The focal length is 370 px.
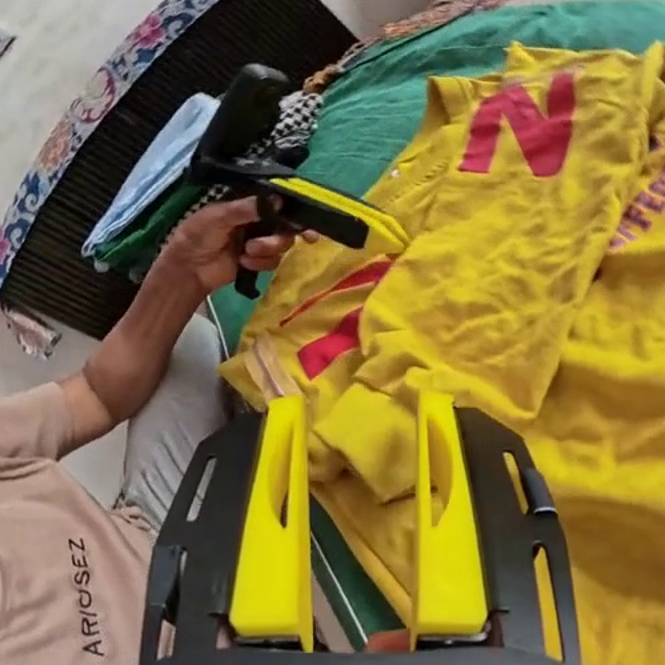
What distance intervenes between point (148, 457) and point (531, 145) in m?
0.63

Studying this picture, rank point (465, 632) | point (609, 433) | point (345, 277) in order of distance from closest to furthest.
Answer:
point (465, 632) → point (609, 433) → point (345, 277)

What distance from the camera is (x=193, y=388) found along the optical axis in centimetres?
56.5

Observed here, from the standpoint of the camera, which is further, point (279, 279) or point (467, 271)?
point (279, 279)

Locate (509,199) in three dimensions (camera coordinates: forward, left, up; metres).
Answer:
(0.317, -0.159, 0.129)

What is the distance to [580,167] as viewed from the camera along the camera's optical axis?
0.27 m

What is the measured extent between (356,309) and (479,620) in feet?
1.06

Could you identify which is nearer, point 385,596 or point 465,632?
point 465,632

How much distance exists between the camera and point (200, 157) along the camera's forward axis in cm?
30.9

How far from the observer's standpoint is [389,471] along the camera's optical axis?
24.2 cm

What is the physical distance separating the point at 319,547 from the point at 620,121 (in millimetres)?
457

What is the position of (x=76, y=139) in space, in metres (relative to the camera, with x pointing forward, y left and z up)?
(1.001, 0.821, 0.656)

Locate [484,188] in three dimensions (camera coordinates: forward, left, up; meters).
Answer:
(0.345, -0.145, 0.147)

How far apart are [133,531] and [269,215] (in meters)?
0.44

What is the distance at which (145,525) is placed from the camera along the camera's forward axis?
18.24 inches

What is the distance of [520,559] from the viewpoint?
5.9 centimetres

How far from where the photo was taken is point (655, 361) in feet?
0.56

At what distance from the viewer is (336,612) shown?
24.1cm

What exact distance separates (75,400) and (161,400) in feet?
0.44

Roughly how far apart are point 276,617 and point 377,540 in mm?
209

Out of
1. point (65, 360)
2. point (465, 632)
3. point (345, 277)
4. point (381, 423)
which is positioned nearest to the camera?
point (465, 632)

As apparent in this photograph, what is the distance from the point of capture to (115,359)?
463 millimetres

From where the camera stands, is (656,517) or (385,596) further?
(385,596)
